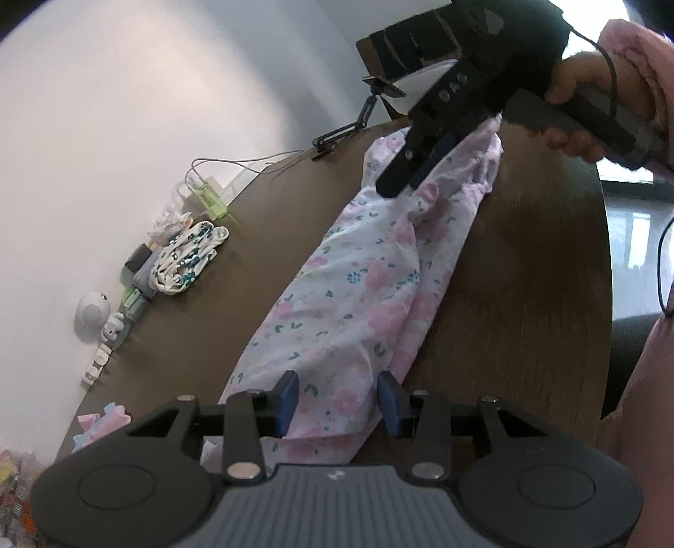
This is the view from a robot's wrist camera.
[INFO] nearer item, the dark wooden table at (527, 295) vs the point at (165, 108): dark wooden table at (527, 295)
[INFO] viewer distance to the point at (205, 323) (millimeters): 357
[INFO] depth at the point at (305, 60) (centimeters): 85
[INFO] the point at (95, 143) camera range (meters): 0.49
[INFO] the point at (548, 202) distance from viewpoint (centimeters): 19
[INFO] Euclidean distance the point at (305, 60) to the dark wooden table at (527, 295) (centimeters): 112
